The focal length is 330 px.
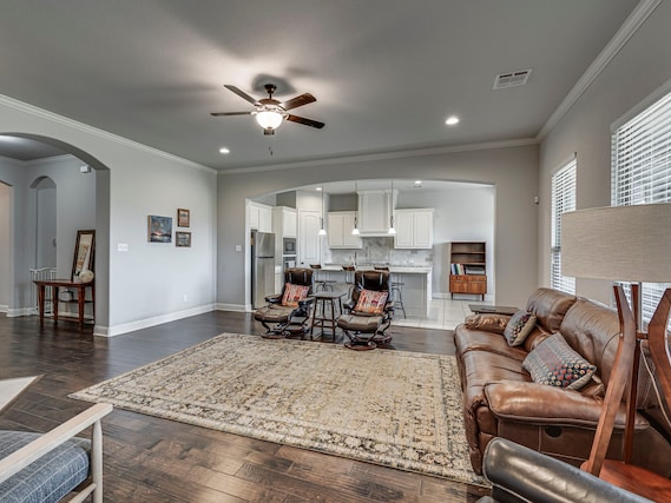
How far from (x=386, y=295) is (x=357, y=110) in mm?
2640

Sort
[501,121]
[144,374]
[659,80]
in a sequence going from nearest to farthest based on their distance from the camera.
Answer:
[659,80] < [144,374] < [501,121]

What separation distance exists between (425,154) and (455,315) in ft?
10.8

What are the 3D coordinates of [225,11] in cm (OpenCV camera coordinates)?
(-76, -166, 223)

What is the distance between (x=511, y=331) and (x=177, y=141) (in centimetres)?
513

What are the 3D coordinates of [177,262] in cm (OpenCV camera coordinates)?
(-291, 19, 589)

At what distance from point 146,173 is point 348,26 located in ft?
14.2

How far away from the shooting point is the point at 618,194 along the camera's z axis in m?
2.72

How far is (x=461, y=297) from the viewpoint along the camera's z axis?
908 cm

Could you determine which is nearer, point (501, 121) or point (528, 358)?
point (528, 358)

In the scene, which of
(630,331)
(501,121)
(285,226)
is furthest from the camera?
(285,226)

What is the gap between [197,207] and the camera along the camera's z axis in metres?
6.35

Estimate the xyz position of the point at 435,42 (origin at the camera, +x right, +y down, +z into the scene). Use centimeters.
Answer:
(79, -166, 266)

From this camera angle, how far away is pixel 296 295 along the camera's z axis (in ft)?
17.5

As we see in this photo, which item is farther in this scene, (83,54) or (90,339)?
(90,339)

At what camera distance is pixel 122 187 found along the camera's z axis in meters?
4.87

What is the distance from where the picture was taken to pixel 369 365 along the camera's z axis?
365 centimetres

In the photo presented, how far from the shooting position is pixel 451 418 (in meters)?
2.52

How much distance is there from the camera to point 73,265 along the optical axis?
5747 millimetres

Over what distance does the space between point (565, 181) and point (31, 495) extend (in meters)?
4.98

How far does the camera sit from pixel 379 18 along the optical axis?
234 cm

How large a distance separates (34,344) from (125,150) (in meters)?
3.00

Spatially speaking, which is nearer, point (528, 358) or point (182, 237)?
point (528, 358)
